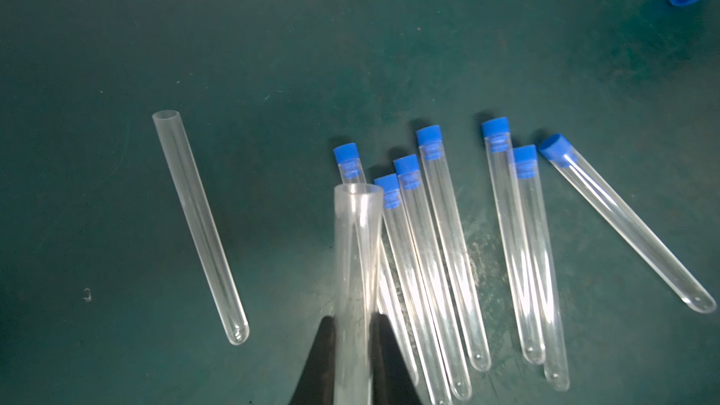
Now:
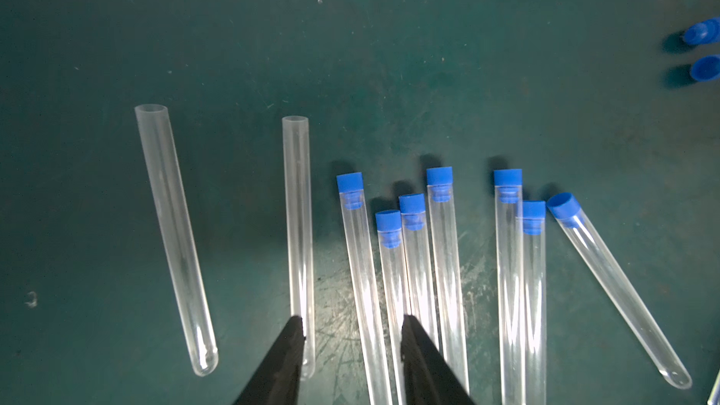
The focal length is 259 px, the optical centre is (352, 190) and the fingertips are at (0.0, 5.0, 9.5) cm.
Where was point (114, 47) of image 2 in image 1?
[129, 68]
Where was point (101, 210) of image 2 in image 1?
[135, 209]
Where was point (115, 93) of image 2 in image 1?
[134, 108]
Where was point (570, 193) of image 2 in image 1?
[559, 134]
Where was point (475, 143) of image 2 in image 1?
[462, 101]
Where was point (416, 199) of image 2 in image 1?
[409, 160]
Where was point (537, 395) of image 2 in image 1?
[555, 335]
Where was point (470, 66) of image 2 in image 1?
[446, 31]
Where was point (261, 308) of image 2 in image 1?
[281, 280]
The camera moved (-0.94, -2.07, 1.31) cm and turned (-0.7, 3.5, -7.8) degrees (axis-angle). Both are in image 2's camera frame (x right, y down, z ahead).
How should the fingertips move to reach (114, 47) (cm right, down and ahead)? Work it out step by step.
In image 1: (129, 68)
Lens distortion: small
Without the rotation = (129, 68) rotated by (0.7, -3.5, 7.8) degrees = (119, 25)
Parallax in y = 25 - 47 = -22 px
Pixels from centre = 25 - 190 = -165 px
Depth = (focal length × move down - pixels from centre × move ahead) / parallax = (259 × (-2.07) - (-165) × 1.31) / (-22) = (-536.13 - (-216.15)) / (-22) = -319.98 / (-22) = 14.5 cm
Right of the camera ≈ -13.4 cm
Down from the camera ≈ -7.5 cm
From the fingertips = (right, down, depth) - fingertips = (-13.4, -7.5, 14.5) - (0.0, 5.0, 9.5) = (-13.4, -12.5, 5.0) cm
Between the fingers? no
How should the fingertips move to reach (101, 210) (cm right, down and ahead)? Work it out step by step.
In image 1: (135, 209)
Lens distortion: small
Without the rotation = (135, 209) rotated by (0.7, -3.5, 7.8) degrees = (106, 174)
Parallax in y = 174 - 210 = -36 px
Pixels from centre = 174 - 190 = -16 px
Depth = (focal length × move down - pixels from centre × move ahead) / parallax = (259 × (-2.07) - (-16) × 1.31) / (-36) = (-536.13 - (-20.96)) / (-36) = -515.17 / (-36) = 14.3 cm
Right of the camera = (x - centre x) × depth / focal length = (101 - 352) × 14.3 / 259 = -13.9 cm
Down from the camera = (y - centre y) × depth / focal length = (210 - 190) × 14.3 / 259 = 1.1 cm
From the fingertips = (right, down, depth) - fingertips = (-13.9, 1.1, 14.3) - (0.0, 5.0, 9.5) = (-13.9, -3.9, 4.8) cm
Between the fingers? no
